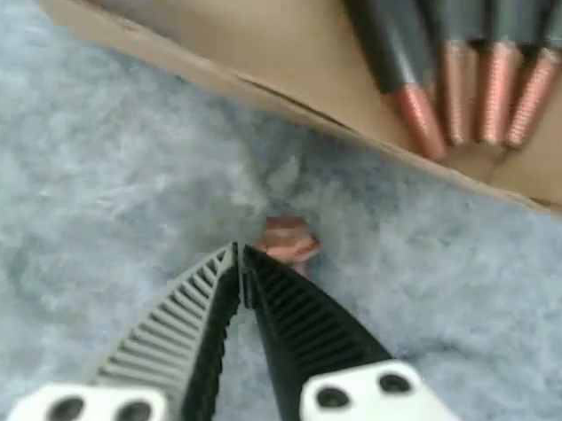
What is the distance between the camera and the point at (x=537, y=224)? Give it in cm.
about 13.2 centimeters

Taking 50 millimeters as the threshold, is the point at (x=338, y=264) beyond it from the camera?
yes

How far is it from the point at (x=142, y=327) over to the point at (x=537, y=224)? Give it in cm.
about 12.3 centimeters

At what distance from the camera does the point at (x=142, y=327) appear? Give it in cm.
about 9.1 centimeters

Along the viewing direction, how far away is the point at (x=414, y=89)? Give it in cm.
about 11.1 centimeters

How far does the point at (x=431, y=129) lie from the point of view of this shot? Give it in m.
about 0.115 meters

